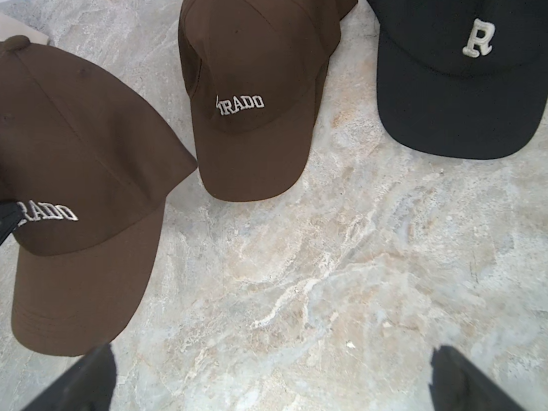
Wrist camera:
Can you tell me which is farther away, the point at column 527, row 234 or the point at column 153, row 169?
The point at column 527, row 234.

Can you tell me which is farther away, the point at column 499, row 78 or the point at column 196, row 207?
The point at column 196, row 207.

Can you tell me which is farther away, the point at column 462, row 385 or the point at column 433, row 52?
The point at column 433, row 52.

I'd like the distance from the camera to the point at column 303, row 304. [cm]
About 38.6cm.

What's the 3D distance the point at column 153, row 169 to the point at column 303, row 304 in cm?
About 22.0cm.

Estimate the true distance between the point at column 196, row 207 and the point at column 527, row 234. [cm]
About 37.0cm.

